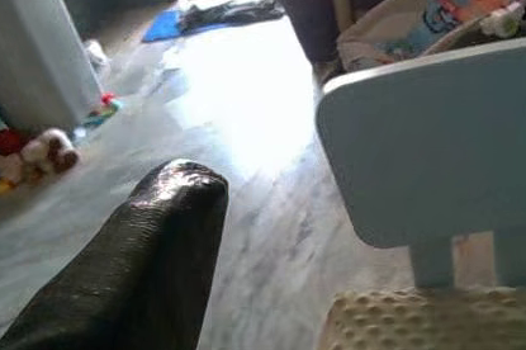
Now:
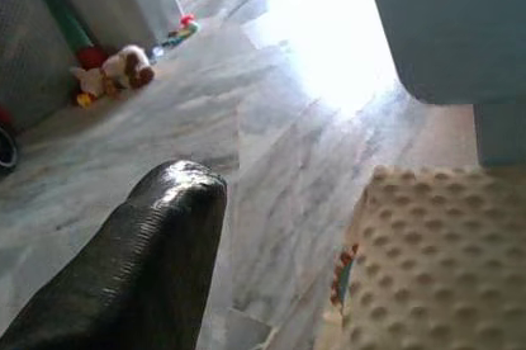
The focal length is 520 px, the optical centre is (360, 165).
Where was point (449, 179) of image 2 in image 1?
[394, 302]
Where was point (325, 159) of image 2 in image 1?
[264, 242]
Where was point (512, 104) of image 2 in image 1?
[437, 242]
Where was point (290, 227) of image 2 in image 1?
[238, 312]
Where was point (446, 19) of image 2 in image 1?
[389, 190]
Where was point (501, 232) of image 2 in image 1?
[438, 346]
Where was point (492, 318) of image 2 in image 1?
out of view
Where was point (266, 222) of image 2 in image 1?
[212, 309]
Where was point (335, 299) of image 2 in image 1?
out of view
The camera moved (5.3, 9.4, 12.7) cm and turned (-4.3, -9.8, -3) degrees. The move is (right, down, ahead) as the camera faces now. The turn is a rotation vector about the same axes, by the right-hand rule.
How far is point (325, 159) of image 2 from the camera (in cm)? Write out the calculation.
In image 1: (264, 242)
Lens distortion: small
With the camera's turn undone = (264, 242) rotated by (4.3, 9.8, 3) degrees = (352, 199)
Disparity in y = 199 − 159 = 40 px
Pixels from centre = 199 − 165 = 34 px
Depth = (focal length × move down − pixels from centre × move ahead) ÷ disparity = (520 × 9.4 − 34 × 12.7) ÷ 40 = (4888 − 431.8) ÷ 40 = 4456.2 ÷ 40 = 111.4 cm
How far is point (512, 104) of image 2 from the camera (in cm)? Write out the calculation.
In image 1: (437, 242)
Lens distortion: small
With the camera's turn undone = (437, 242) rotated by (4.3, 9.8, 3) degrees = (527, 211)
Disparity in y = 211 − 104 = 107 px
Pixels from centre = 211 − 165 = 46 px
Depth = (focal length × move down − pixels from centre × move ahead) ÷ disparity = (520 × 9.4 − 46 × 12.7) ÷ 107 = (4888 − 584.2) ÷ 107 = 4303.8 ÷ 107 = 40.2 cm
